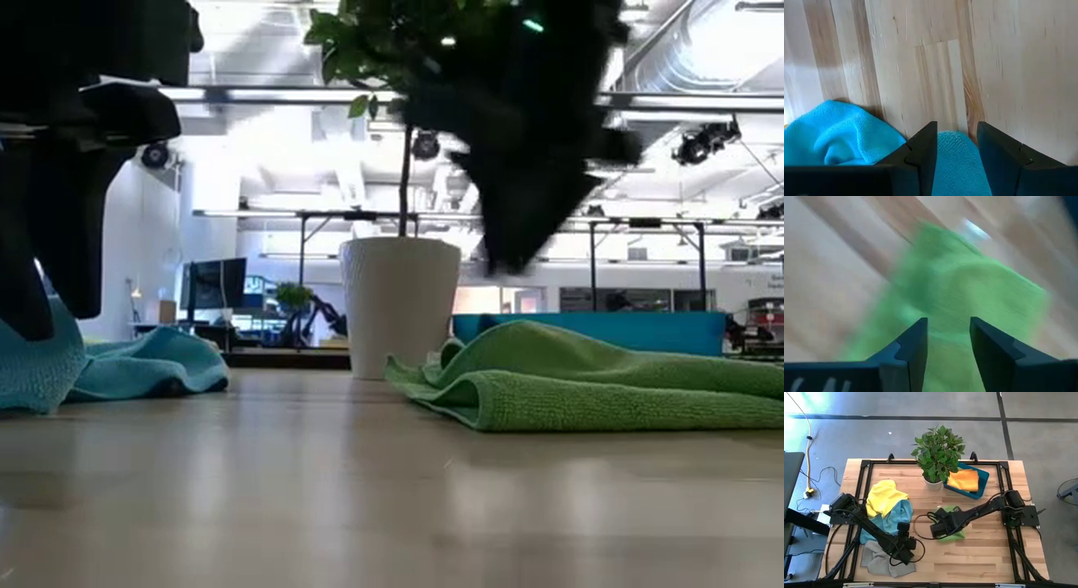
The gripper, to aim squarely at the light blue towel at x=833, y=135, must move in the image down.
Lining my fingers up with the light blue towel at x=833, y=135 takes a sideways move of 5.3 in left.
